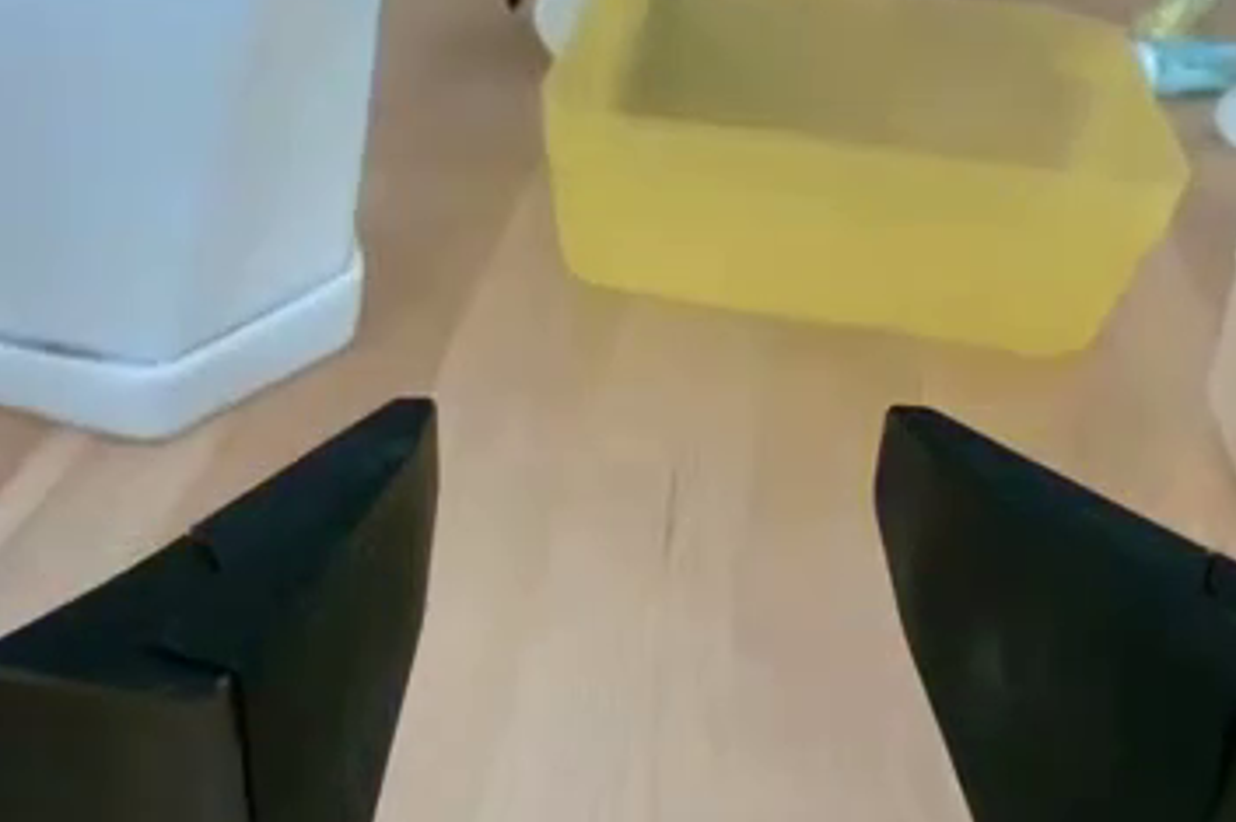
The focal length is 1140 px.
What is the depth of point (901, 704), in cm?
25.2
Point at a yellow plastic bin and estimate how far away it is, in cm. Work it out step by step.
Location: (856, 159)
Edge pixels: (546, 106), (1173, 201)
Span in pixels = sqrt((1173 - 546)^2 + (201 - 106)^2) = 634 px
Real span: about 17.9 cm
Depth = focal length * real span / span in pixels = 1140 * 17.9 / 634 = 32.2 cm
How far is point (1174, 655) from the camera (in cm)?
6.1
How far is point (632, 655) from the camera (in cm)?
26.0
